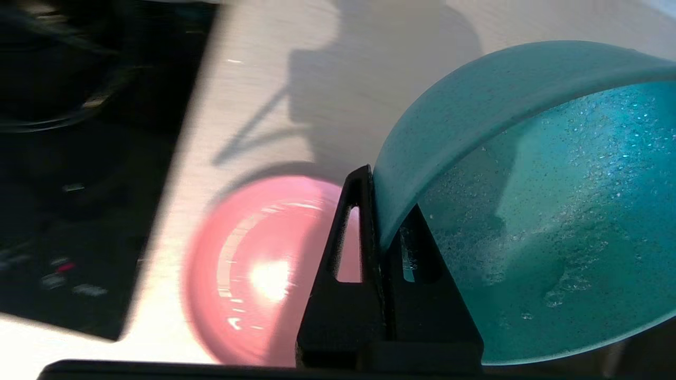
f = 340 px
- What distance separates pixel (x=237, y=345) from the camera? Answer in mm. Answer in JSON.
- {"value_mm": 321}
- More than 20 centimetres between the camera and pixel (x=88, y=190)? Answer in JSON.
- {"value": true}
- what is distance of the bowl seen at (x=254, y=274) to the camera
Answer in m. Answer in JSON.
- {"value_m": 0.32}
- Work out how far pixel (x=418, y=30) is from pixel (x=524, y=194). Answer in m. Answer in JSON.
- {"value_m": 0.23}
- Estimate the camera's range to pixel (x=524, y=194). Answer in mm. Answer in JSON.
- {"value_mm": 149}
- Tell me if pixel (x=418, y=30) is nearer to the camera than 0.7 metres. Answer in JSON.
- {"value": true}
